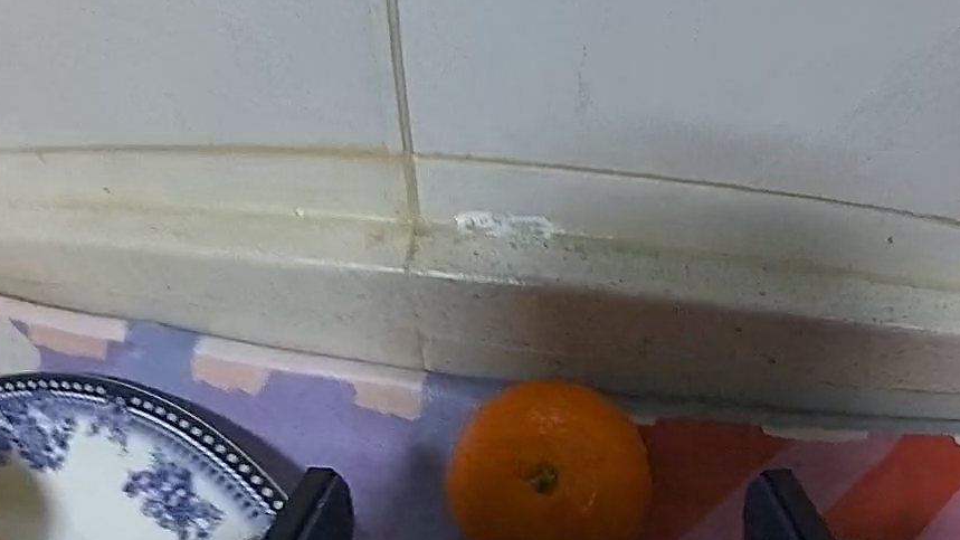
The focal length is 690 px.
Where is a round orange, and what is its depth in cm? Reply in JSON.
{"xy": [545, 482], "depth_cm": 12.1}
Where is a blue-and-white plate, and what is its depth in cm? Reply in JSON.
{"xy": [111, 498], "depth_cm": 13.7}
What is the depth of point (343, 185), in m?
0.145
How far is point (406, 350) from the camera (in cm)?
16.0
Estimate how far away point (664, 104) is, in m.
0.124
